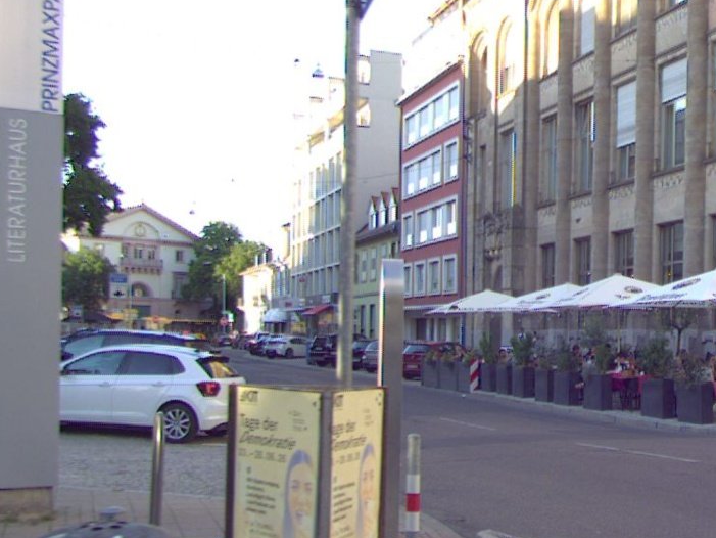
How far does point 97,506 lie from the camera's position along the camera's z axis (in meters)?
8.76

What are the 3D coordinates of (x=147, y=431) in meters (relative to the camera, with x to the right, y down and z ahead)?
(-3.30, 2.55, 17.32)

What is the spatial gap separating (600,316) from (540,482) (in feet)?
75.2

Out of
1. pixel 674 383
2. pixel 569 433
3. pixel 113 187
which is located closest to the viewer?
pixel 569 433

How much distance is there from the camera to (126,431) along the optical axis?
674 inches

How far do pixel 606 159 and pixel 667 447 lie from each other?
85.3 feet

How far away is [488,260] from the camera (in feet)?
159

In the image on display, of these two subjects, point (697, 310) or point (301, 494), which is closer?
point (301, 494)

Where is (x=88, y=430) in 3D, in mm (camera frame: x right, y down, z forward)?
(-4177, 2495, 17236)

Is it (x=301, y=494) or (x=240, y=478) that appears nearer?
(x=240, y=478)

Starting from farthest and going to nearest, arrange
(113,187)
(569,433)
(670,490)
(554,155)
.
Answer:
(554,155), (113,187), (569,433), (670,490)

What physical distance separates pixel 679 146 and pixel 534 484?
31.5 metres

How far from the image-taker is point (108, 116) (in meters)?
30.8

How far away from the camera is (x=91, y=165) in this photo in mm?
31190

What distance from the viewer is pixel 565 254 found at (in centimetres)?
4145

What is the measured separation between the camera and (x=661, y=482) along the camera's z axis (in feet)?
34.1

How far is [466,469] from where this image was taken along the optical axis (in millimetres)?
12110

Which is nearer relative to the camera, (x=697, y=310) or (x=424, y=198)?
(x=697, y=310)

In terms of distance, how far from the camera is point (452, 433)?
16.5 meters

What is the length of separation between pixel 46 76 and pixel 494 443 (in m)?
8.64

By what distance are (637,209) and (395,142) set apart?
45651 mm

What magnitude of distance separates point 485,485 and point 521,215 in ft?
115

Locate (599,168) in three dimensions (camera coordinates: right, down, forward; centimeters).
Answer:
(931, -377, 3841)
